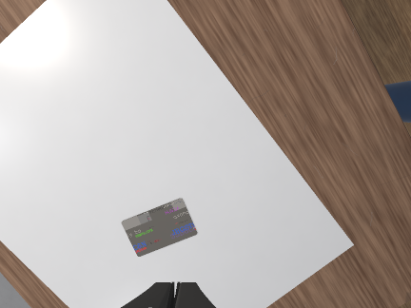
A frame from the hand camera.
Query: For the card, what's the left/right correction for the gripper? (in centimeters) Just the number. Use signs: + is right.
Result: -4.6
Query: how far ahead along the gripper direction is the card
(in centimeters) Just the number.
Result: 25.4
